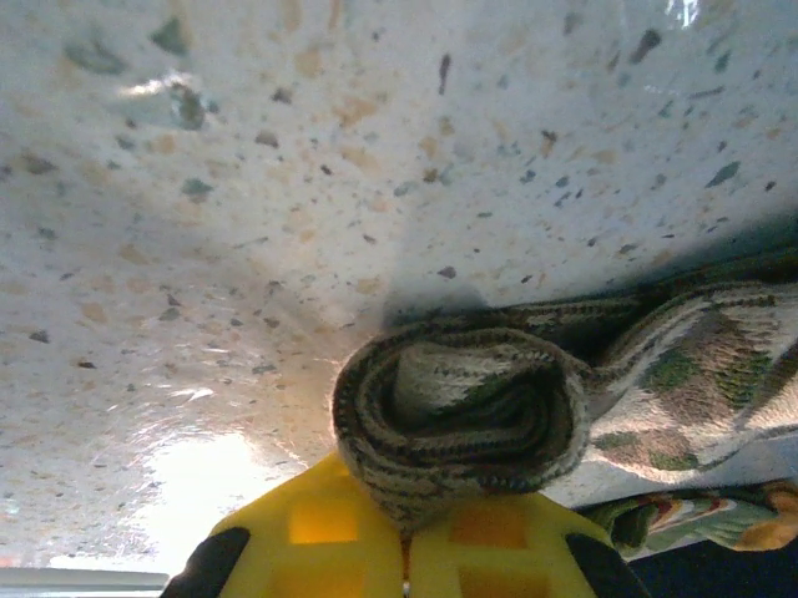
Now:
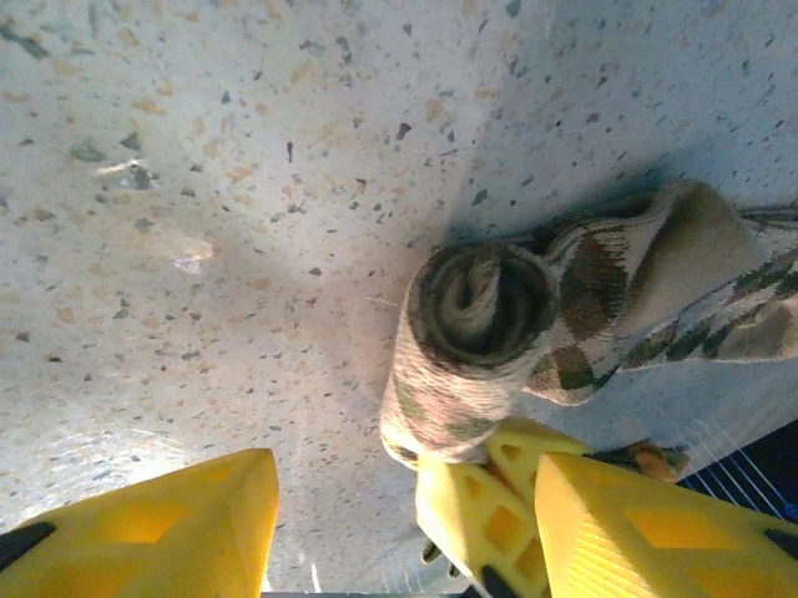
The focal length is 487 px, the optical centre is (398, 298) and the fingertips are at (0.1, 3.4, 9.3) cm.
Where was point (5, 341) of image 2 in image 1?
[17, 341]
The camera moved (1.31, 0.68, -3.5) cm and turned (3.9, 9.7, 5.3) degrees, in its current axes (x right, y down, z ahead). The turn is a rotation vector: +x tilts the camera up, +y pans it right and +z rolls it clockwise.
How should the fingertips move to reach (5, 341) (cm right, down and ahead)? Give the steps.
In image 1: (17, 341)
Lens distortion: small
Corrected for the turn = (17, 341) rotated by (-3.9, -9.7, -5.3) degrees = (-135, 431)
Shift in x = -135 - 5 = -140 px
Pixels from centre = -135 - 398 = -533 px
Depth = (focal length * move right - pixels from centre * move ahead) / shift = (487 * 1.31 - (-533) * (-3.5)) / (-140) = (637.97 - 1865.5) / (-140) = -1227.53 / (-140) = 8.8 cm
Right of the camera = (x - centre x) * depth / focal length = (5 - 398) * 8.8 / 487 = -7.1 cm
Down from the camera = (y - centre y) * depth / focal length = (341 - 298) * 8.8 / 487 = 0.8 cm
From the fingertips = (right, down, depth) - fingertips = (-7.1, 0.8, 8.8) - (0.1, 3.4, 9.3) = (-7.2, -2.6, -0.5) cm
If I closed now, would that point be between the fingertips? no
